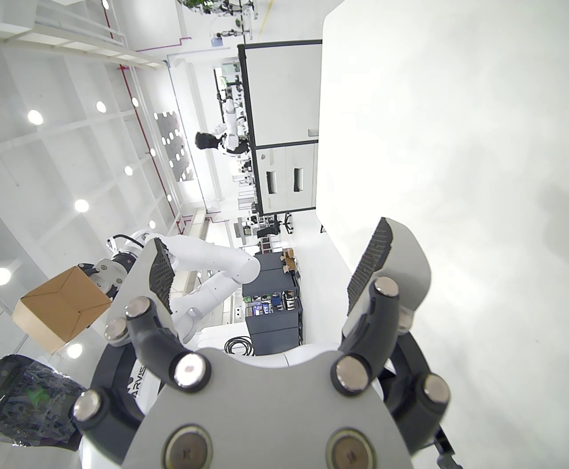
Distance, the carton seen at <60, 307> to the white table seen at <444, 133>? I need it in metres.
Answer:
0.541 m.
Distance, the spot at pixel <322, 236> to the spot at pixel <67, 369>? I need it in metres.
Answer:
4.192 m.
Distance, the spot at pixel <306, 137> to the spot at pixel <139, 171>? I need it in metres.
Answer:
5.427 m.
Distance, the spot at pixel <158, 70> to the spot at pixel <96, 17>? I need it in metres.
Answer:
1.516 m.
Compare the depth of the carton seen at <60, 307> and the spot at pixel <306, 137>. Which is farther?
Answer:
The spot at pixel <306, 137>.
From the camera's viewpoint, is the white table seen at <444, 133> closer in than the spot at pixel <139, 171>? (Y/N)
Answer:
Y.
